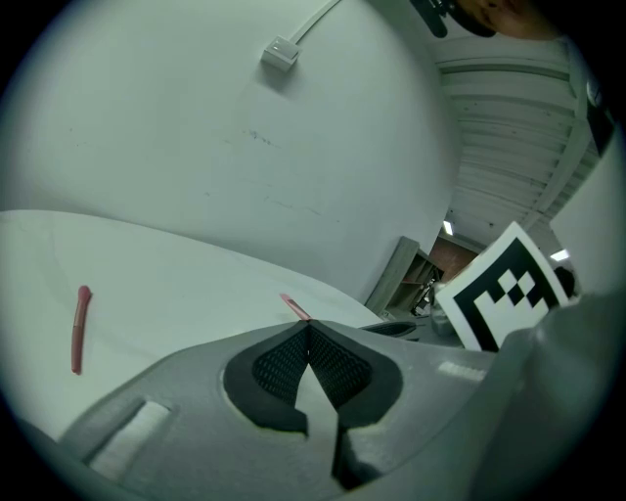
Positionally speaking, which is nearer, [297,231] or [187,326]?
[187,326]

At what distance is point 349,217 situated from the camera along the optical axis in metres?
0.606

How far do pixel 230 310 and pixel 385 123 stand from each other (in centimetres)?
85.3

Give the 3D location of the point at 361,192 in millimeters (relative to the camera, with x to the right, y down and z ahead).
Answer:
(214, -238, 585)

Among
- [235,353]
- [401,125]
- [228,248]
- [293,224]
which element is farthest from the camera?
[401,125]

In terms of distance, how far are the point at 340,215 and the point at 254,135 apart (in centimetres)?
40.9

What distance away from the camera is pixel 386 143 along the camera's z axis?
54.6 cm

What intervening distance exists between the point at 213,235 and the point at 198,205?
0.092m

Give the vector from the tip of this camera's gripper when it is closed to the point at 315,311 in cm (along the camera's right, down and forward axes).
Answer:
(0.2, 8.0, 18.6)

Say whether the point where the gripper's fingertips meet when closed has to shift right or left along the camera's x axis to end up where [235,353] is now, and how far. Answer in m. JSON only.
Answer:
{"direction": "left", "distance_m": 0.043}

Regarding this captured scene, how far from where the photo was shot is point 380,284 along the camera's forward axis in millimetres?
986

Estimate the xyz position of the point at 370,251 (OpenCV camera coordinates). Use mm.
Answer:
(329, 19, 782)

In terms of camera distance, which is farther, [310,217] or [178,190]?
[310,217]

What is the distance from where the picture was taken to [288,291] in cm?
32.8

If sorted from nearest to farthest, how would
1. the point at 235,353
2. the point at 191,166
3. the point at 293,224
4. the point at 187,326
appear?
the point at 235,353, the point at 187,326, the point at 191,166, the point at 293,224

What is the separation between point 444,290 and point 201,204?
49.2cm

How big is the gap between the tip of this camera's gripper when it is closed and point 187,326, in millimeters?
176

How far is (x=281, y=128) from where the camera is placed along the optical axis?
348 millimetres

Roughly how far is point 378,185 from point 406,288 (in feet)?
3.372

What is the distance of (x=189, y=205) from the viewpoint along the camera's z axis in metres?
0.316

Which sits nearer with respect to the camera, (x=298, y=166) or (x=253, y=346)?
(x=253, y=346)

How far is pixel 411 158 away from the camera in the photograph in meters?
0.669

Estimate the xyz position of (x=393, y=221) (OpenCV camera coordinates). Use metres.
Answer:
(0.488, -0.158, 0.795)

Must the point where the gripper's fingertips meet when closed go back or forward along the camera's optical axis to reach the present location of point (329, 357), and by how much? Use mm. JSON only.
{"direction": "back", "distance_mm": 32}

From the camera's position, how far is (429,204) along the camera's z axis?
1000 mm

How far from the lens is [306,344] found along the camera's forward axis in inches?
3.83

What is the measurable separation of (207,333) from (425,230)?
5.103 ft
